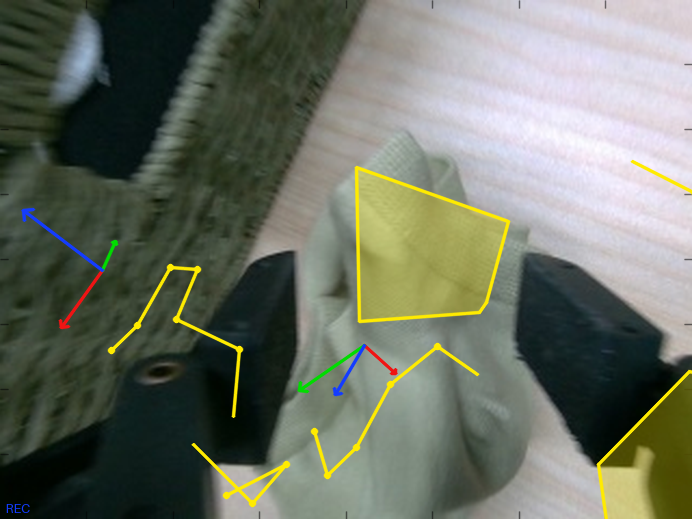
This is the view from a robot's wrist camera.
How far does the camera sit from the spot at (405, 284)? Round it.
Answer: Approx. 13 cm
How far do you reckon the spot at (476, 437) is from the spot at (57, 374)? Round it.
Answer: Approx. 11 cm
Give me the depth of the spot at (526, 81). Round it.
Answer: Approx. 16 cm
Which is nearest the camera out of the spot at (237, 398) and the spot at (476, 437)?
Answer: The spot at (237, 398)
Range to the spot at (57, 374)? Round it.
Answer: Approx. 11 cm
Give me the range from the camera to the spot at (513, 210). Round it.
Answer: Approx. 15 cm
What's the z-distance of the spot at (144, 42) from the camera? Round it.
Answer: Approx. 18 cm
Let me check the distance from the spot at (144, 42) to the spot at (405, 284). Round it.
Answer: Approx. 14 cm
